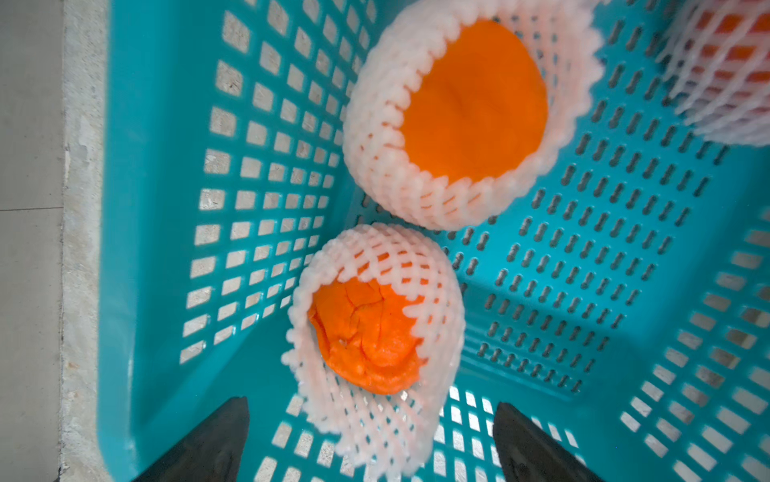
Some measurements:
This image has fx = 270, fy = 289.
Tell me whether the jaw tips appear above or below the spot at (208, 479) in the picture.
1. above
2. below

1. above

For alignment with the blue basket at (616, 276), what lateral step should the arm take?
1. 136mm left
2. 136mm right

2. 136mm right

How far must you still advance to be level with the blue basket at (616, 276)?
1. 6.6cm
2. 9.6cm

1. 6.6cm

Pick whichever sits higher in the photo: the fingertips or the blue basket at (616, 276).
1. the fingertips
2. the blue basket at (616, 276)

2. the blue basket at (616, 276)

